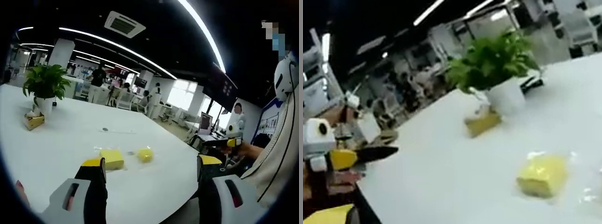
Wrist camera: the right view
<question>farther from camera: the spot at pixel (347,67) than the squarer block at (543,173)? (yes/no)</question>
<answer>yes</answer>
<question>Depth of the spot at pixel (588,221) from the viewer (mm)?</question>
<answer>Close to 311 mm.</answer>
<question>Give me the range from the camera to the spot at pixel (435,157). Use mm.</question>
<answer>Depth: 946 mm.</answer>
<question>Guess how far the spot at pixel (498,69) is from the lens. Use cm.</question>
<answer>Somewhere near 88.1 cm.</answer>
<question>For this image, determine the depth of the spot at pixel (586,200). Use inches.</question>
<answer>Maybe 13.8 in.</answer>
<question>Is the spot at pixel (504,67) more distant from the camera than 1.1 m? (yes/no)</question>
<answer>no</answer>
